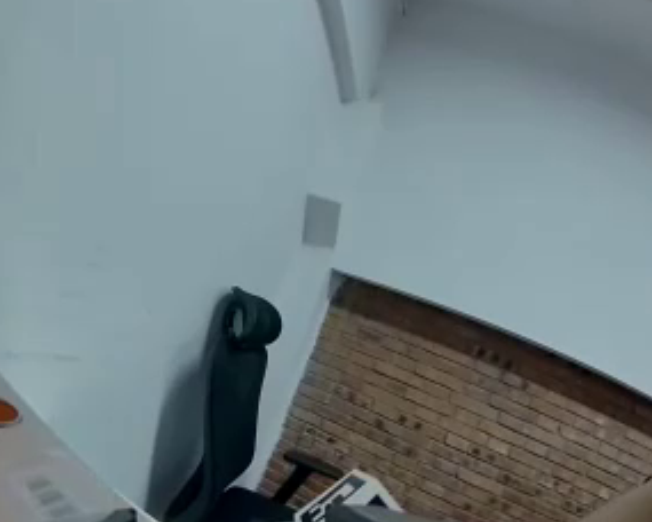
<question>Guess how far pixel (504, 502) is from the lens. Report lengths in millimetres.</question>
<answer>1327 mm</answer>
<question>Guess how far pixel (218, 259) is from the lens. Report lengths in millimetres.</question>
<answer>918 mm</answer>
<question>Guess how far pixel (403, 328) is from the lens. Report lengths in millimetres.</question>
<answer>1627 mm</answer>
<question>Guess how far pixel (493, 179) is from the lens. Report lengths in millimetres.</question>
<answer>1642 mm</answer>
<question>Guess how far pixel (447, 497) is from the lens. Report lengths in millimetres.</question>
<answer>1362 mm</answer>
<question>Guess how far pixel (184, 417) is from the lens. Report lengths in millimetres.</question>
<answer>938 mm</answer>
